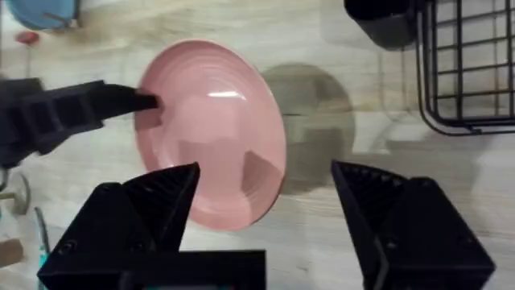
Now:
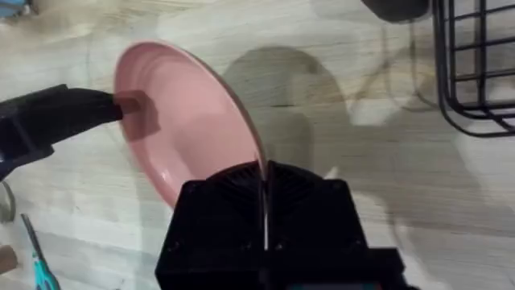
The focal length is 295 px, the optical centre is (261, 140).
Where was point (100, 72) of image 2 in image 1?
[128, 80]
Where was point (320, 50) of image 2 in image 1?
[326, 69]
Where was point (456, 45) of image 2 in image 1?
[438, 70]
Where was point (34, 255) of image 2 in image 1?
[41, 248]
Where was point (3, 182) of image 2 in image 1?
[22, 176]
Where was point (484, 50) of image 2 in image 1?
[461, 75]
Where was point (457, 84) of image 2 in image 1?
[438, 101]
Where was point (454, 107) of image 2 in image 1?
[434, 117]
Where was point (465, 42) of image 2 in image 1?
[445, 68]
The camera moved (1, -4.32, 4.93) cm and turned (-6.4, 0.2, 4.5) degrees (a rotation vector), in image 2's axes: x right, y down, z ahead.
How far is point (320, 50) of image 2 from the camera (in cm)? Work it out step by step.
Match in image 1: (326, 69)
Lens distortion: small
Without the rotation = (326, 69) rotated by (6.4, -0.2, -4.5) degrees = (320, 28)
Shift in y = 28 − 50 = -22 px
Pixels from centre = 28 − 140 = -112 px
Depth = (focal length × move down − pixels from centre × move ahead) / shift = (295 × (-4.32) − (-112) × 4.93) / (-22) = (-1274.4 − (-552.16)) / (-22) = -722.24 / (-22) = 32.8 cm
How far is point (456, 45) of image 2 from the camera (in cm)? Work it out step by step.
Match in image 1: (438, 70)
Lens distortion: small
Without the rotation = (438, 70) rotated by (6.4, -0.2, -4.5) degrees = (435, 20)
Shift in y = 20 − 45 = -25 px
Pixels from centre = 20 − 140 = -120 px
Depth = (focal length × move down − pixels from centre × move ahead) / shift = (295 × (-4.32) − (-120) × 4.93) / (-25) = (-1274.4 − (-591.6)) / (-25) = -682.8 / (-25) = 27.3 cm
